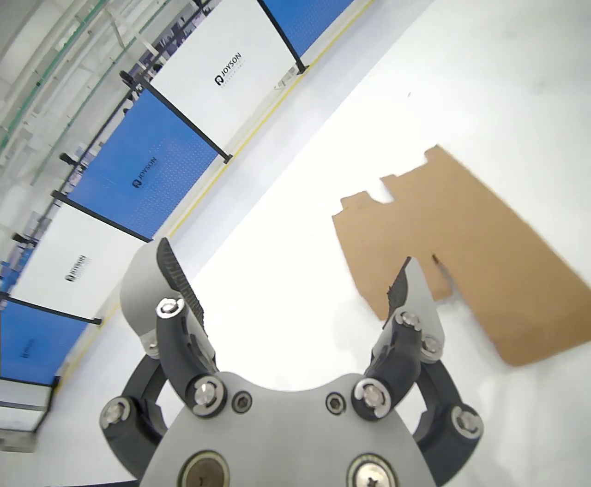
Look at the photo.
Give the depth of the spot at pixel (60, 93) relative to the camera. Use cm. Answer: 318.2cm
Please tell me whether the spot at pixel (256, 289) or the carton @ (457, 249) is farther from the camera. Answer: the spot at pixel (256, 289)
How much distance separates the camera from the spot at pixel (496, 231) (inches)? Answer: 7.3in
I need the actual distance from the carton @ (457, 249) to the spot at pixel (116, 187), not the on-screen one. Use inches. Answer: 103.8in
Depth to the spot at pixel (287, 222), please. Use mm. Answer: 371mm
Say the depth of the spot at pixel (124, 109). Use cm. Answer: 190.9cm
